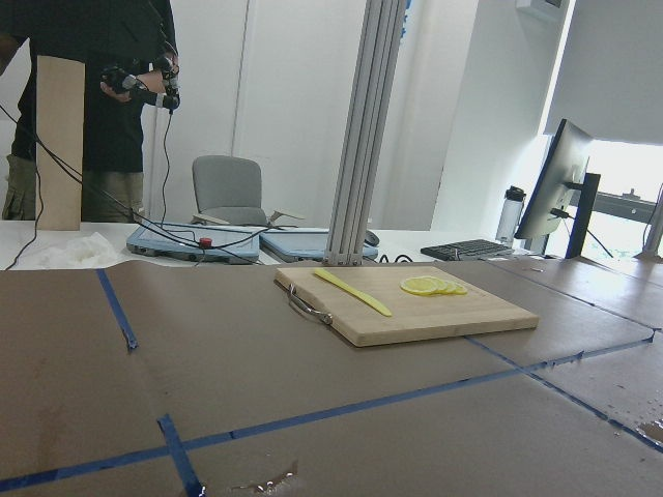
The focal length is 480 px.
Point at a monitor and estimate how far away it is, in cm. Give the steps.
Pixel: (565, 166)
Endpoints: (538, 237), (581, 130)
Size in the image = √((581 − 538)² + (237 − 130)²) = 115 px
Actual size ≈ 31.5 cm
Distance = focal length × actual size / size in the image = 480 × 31.5 / 115 = 131.5 cm
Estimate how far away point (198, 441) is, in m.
0.36
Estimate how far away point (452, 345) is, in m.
0.60
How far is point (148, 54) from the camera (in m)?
1.16
